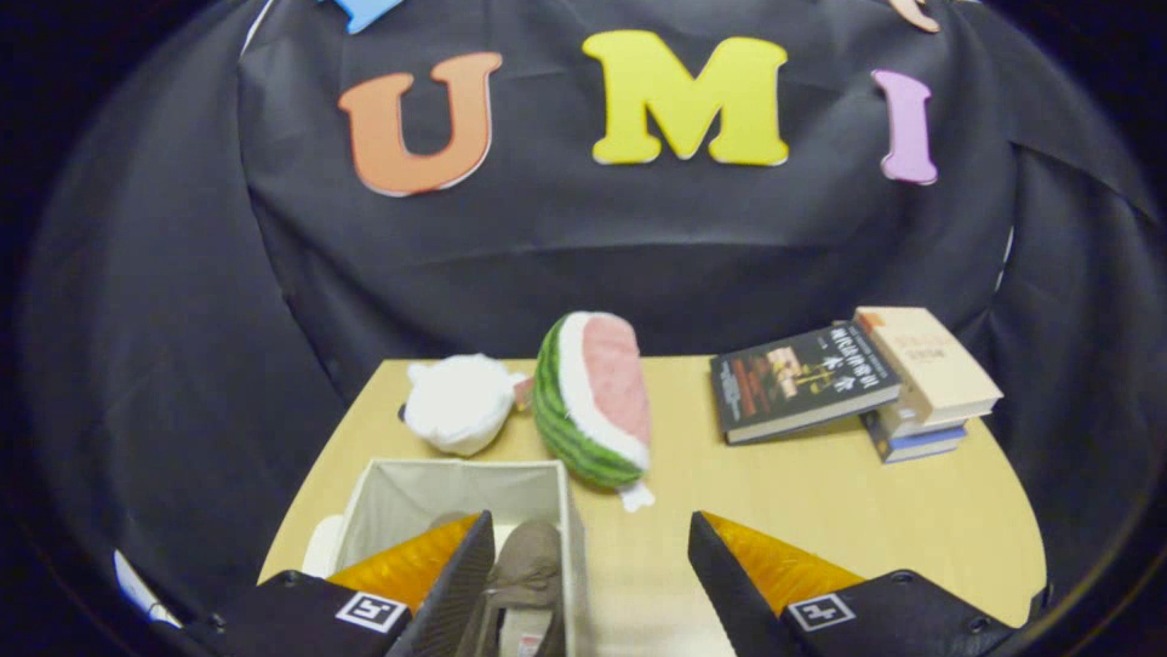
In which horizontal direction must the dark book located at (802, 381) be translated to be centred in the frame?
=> Left
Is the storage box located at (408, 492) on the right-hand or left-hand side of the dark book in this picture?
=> Left
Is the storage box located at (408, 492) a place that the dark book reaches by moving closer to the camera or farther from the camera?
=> Closer
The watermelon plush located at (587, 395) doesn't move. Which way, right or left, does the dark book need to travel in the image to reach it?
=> Left
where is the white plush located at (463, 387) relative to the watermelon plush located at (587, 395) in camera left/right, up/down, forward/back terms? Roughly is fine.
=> Left 17 cm, up 0 cm, forward 6 cm
